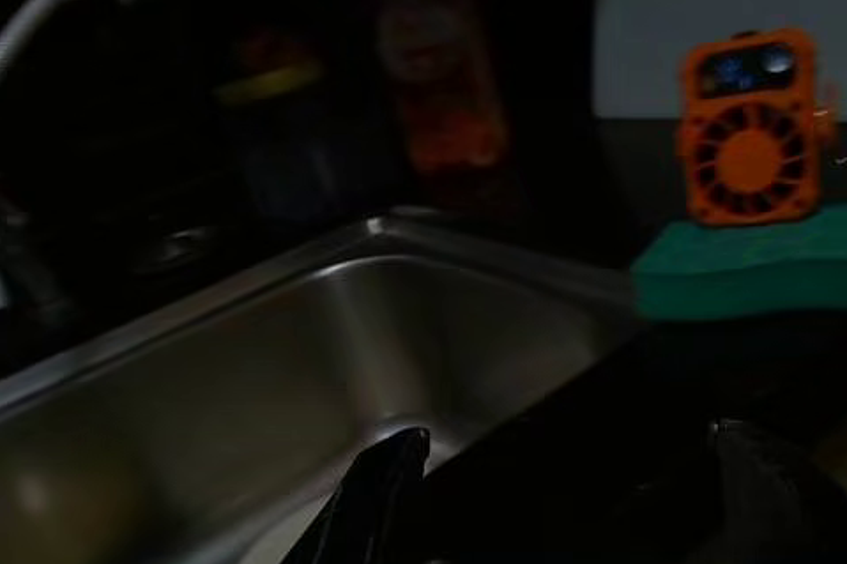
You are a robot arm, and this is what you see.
Operator: Roughly where is the green sponge relative to the camera, in millimeters? Use x right, y down, z forward for the axes and give x, y, z.
Robot: (132, -32, 290)
Operator: What is the position of the orange gadget in millimeters, measured from the camera along the axes x right, y down, z forward?
Robot: (108, -95, 329)
